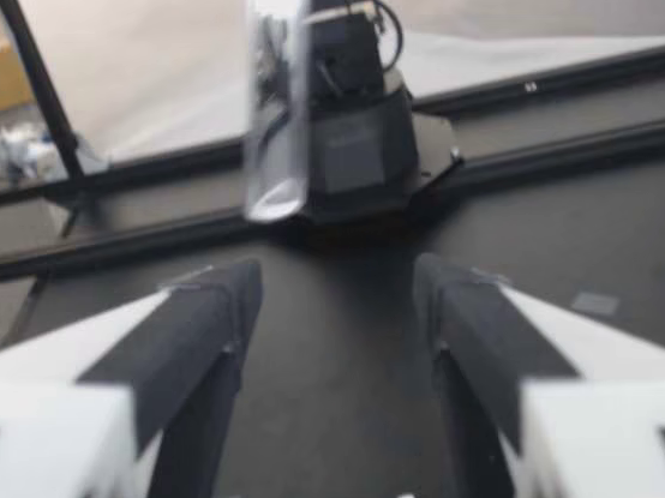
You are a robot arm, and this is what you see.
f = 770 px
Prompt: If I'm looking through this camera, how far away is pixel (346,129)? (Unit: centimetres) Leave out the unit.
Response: 67.6

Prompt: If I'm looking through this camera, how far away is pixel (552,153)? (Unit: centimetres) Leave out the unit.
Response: 71.3

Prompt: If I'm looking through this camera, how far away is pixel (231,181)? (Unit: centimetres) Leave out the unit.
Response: 84.1

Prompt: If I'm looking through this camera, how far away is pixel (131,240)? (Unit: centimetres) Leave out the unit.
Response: 73.8

